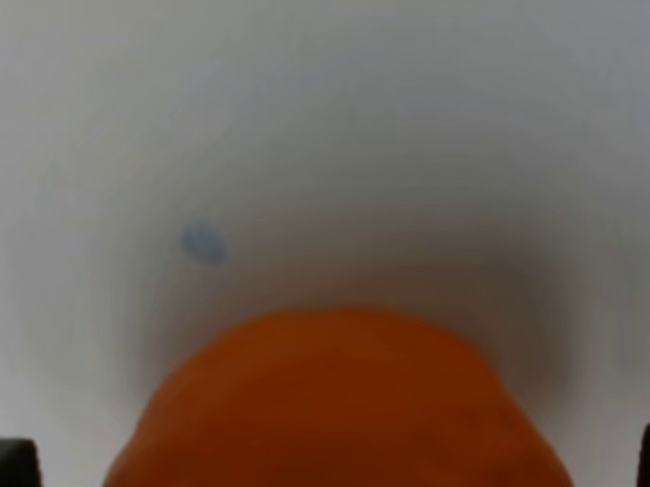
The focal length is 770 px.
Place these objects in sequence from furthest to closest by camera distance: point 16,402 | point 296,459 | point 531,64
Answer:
point 16,402 → point 531,64 → point 296,459

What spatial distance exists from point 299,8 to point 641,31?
5.7 centimetres

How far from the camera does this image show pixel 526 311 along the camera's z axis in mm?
146

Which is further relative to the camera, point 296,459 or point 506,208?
point 506,208

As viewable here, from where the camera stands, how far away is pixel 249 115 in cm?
13.7

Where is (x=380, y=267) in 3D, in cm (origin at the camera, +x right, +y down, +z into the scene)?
(1.0, 0.5, 14.5)

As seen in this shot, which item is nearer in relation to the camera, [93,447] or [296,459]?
[296,459]

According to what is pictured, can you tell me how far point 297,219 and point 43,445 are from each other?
2.82 inches

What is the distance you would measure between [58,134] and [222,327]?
4.6 cm

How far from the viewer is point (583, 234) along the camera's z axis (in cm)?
14.2

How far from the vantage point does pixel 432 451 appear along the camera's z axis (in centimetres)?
10.2

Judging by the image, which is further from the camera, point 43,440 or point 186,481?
point 43,440

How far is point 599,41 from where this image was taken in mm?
133

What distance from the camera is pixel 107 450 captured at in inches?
6.21

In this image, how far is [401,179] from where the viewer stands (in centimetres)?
14.0

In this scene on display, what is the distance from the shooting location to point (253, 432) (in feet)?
0.338

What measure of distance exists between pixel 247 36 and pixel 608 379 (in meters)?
0.093

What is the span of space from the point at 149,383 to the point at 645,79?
10.7 cm

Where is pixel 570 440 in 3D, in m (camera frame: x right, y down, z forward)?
(0.049, 0.039, 0.153)

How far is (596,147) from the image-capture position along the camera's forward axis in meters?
0.137

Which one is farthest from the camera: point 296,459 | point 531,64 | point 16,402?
point 16,402

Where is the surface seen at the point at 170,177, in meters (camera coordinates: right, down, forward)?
(-0.028, -0.012, 0.141)

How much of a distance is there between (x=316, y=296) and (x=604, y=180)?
56mm
